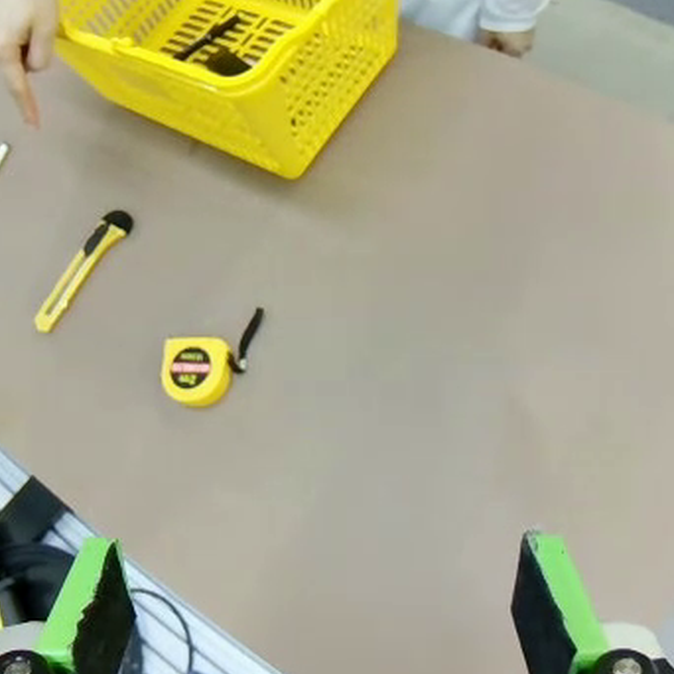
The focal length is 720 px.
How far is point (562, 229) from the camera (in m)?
0.599
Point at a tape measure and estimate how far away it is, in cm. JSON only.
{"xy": [200, 365], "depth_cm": 60.3}
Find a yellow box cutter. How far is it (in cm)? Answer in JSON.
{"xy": [115, 223], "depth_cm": 69.5}
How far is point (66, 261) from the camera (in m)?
0.705
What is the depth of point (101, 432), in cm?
62.6
